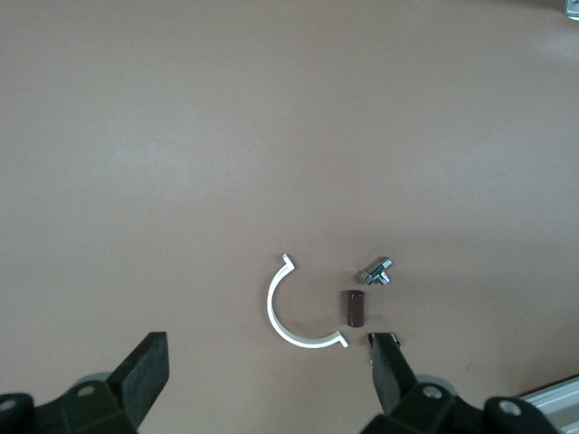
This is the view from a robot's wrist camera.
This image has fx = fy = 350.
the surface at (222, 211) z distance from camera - 62cm
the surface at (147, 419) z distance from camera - 65cm
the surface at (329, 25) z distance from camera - 60cm
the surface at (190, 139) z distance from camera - 61cm
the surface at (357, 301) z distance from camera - 62cm
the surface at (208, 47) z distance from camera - 59cm
